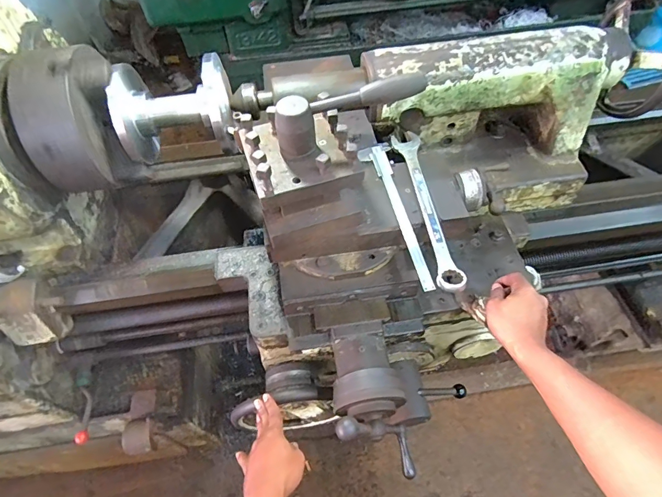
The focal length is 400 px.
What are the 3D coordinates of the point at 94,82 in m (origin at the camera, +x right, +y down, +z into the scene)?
(-0.372, -0.261, 0.630)

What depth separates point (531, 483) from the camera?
1274mm

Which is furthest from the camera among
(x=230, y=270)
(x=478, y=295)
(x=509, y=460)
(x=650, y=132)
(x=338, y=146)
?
(x=509, y=460)

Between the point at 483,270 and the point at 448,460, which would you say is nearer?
the point at 483,270

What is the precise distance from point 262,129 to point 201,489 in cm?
125.4

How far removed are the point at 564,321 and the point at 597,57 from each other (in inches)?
43.56

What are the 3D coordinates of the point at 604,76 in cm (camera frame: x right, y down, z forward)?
(47.9, -30.2, 70.1)

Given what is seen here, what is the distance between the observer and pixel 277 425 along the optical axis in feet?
1.898

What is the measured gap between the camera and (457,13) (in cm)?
232.3

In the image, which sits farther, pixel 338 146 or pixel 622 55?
pixel 622 55

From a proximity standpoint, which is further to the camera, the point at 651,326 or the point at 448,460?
the point at 448,460

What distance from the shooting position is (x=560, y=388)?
18.21 inches

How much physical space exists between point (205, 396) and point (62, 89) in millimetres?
978

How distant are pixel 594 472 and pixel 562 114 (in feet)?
1.949

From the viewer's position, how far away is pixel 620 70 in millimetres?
694

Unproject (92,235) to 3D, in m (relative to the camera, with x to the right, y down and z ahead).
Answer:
(-0.490, -0.026, 0.821)

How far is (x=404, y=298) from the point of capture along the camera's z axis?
25.75 inches

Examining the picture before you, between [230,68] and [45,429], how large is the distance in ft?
5.789

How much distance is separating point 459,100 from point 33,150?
2.217 feet

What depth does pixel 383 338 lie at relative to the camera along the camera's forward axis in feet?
2.040

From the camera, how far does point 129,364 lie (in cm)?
107.4

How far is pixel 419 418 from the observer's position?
714 millimetres

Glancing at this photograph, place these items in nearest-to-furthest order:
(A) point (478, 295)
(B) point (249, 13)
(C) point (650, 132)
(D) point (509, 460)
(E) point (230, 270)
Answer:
1. (A) point (478, 295)
2. (E) point (230, 270)
3. (C) point (650, 132)
4. (D) point (509, 460)
5. (B) point (249, 13)
